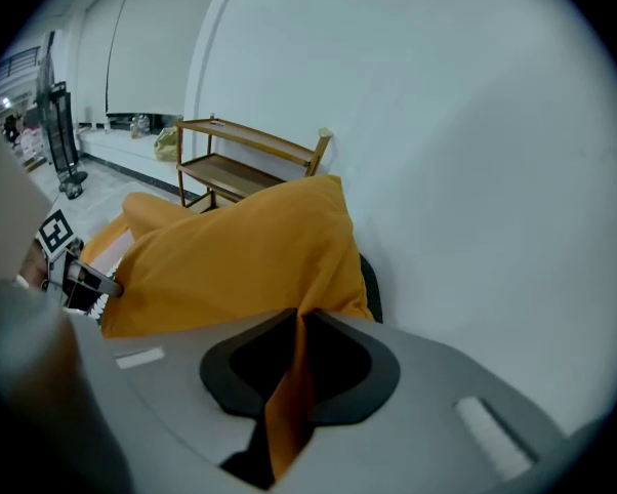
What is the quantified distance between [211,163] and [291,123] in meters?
0.498

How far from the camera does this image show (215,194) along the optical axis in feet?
3.176

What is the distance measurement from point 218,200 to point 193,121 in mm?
572

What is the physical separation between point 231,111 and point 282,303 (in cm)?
101.0

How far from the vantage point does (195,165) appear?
0.654m

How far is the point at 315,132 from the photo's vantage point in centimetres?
66.3

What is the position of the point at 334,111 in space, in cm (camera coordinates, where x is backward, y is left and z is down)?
(-57.7, -12.5, -63.9)

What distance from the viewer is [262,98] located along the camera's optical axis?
0.569 m

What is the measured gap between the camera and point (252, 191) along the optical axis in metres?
0.698

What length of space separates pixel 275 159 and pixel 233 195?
1.082ft

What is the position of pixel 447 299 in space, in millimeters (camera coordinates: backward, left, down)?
(-135, -155, 61)

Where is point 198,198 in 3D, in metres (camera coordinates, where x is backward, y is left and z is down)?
(-0.853, 0.717, -0.310)

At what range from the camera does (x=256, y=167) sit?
835mm

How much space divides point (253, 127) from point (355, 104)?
20.88 inches

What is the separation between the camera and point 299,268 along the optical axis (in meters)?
0.120

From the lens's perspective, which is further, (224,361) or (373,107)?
(373,107)

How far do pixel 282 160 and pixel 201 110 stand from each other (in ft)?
1.998

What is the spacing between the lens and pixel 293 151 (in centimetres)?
61.3

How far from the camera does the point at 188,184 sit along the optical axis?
3.188ft
